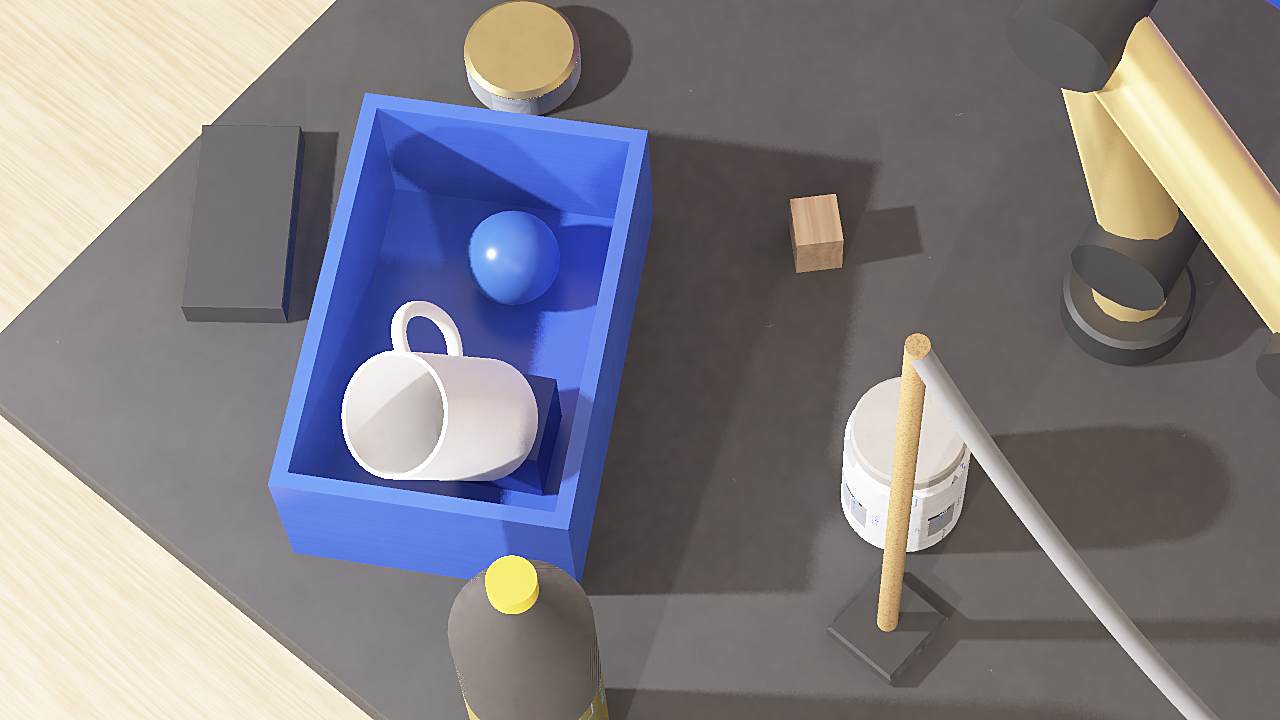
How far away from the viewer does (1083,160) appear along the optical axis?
1.913m

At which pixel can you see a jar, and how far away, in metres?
(876,464), 1.925 metres

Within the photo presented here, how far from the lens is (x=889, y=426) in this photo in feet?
6.352

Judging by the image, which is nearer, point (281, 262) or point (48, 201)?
point (281, 262)

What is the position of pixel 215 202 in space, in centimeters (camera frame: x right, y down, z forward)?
(-30.6, -11.4, 213.4)

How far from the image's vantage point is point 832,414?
2.072m

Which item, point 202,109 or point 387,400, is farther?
point 202,109

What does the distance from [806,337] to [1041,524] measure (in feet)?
1.534

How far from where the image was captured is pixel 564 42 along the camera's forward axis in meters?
2.170

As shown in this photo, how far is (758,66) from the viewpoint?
219.5cm

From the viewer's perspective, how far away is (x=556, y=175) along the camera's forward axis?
2.097 m

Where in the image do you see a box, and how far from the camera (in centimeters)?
(243, 224), 212.6 centimeters

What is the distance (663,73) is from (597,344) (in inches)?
12.11

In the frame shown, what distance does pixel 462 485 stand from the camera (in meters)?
2.056

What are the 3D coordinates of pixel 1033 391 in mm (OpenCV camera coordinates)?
(276, 22, 2074)

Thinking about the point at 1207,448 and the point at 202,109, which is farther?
the point at 202,109

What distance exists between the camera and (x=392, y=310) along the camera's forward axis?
83.33 inches

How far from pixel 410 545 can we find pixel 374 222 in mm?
251

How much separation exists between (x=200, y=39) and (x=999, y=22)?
1.262m
